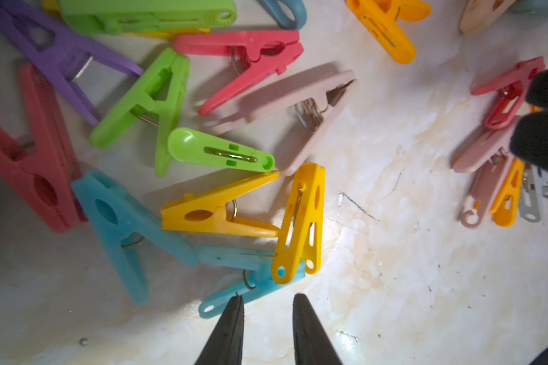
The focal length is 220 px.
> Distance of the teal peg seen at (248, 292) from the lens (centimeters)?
11.3 cm.
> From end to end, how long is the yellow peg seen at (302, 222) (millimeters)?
49 mm.
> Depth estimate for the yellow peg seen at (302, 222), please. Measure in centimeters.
10.3 cm.
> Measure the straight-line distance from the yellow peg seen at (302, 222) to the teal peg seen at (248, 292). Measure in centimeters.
4.5 cm.
